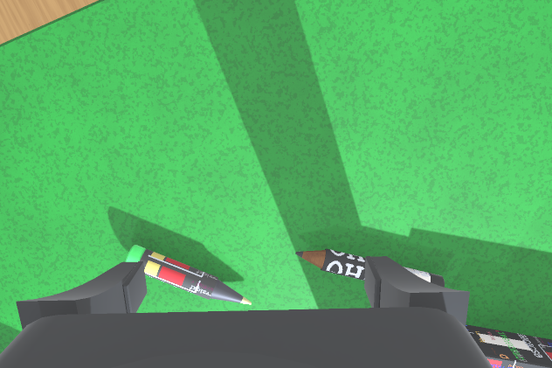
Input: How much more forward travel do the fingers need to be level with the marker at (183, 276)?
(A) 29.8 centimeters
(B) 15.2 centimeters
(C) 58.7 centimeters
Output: (B)
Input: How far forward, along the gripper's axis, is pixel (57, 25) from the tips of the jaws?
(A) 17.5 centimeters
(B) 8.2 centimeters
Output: (A)
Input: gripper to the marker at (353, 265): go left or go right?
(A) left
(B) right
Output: (B)
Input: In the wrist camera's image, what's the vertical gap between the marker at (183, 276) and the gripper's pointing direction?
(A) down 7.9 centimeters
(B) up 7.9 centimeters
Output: (A)
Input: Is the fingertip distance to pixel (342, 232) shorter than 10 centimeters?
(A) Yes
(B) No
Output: (B)
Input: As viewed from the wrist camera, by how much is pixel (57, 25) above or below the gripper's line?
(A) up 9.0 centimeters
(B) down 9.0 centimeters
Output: (A)
